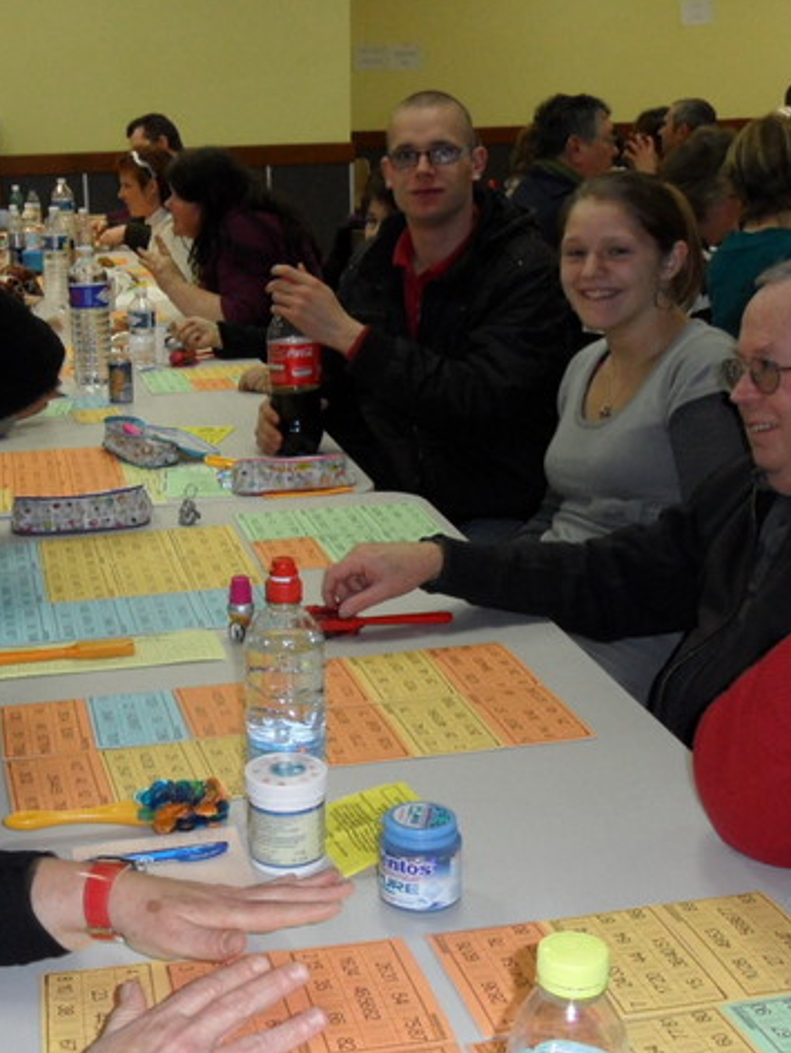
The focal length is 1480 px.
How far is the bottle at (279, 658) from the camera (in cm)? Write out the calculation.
Edge pixels: (284, 556), (284, 754)
True span ≈ 17.4 cm
Span in the image = 754 − 556 = 198 px
Depth = focal length × true span / span in the image = 1480 × 17.4 / 198 = 130.1 cm
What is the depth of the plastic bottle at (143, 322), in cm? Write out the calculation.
Edge pixels: (143, 285), (148, 369)
True span ≈ 20.9 cm
Span in the image = √((148 − 143)² + (369 − 285)²) = 84 px
Depth = focal length × true span / span in the image = 1480 × 20.9 / 84 = 368.2 cm
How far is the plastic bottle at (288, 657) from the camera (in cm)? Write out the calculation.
Edge pixels: (282, 556), (286, 753)
True span ≈ 17.4 cm
Span in the image = √((286 − 282)² + (753 − 556)²) = 197 px
Depth = focal length × true span / span in the image = 1480 × 17.4 / 197 = 130.7 cm
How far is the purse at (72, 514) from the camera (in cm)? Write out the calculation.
Edge pixels: (10, 520), (152, 507)
True span ≈ 21.6 cm
Span in the image = √((152 − 10)² + (520 − 507)²) = 143 px
Depth = focal length × true span / span in the image = 1480 × 21.6 / 143 = 223.6 cm
